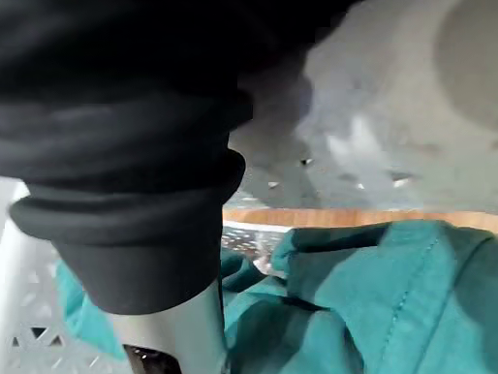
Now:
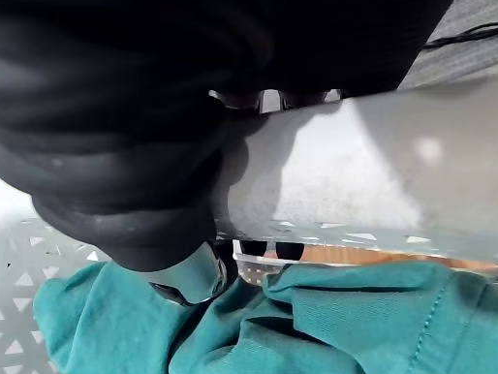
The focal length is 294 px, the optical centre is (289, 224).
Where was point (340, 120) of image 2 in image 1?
moved
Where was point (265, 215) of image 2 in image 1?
moved
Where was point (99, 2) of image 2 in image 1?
on the gripper
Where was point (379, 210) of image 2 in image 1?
moved
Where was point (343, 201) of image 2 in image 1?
moved
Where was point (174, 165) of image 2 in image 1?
on the gripper
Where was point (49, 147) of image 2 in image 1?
on the gripper
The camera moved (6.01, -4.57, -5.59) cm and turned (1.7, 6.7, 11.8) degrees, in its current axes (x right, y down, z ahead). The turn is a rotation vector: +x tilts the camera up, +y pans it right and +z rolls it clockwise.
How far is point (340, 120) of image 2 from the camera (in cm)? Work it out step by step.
Same point in image 1: it moved, so can't triangulate
Estimated depth: about 6.1 cm
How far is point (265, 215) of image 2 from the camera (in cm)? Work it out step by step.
Same point in image 1: it moved, so can't triangulate
Estimated depth: about 7.4 cm
